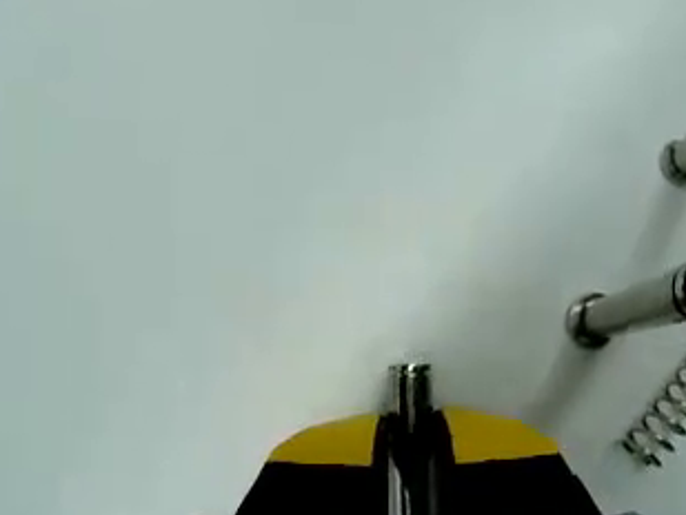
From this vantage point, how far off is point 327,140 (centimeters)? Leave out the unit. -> 15.8
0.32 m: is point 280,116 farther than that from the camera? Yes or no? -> No.
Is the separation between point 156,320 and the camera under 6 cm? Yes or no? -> No.
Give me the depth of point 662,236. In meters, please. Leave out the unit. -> 0.138
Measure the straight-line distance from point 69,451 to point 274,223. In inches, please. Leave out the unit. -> 4.6
